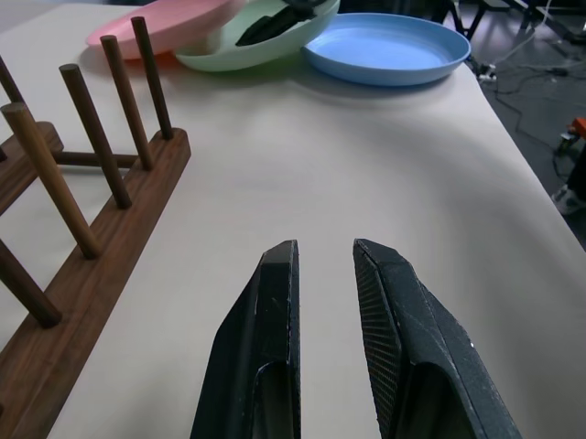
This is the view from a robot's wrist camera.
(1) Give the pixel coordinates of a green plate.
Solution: [239, 54]
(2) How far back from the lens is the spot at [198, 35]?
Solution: Measured from the camera, the spot at [198, 35] is 0.334 m away.
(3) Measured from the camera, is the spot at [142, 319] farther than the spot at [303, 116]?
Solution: Nope
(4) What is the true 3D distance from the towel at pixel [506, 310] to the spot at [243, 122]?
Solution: I'd need a view that shows the towel, and this one doesn't.
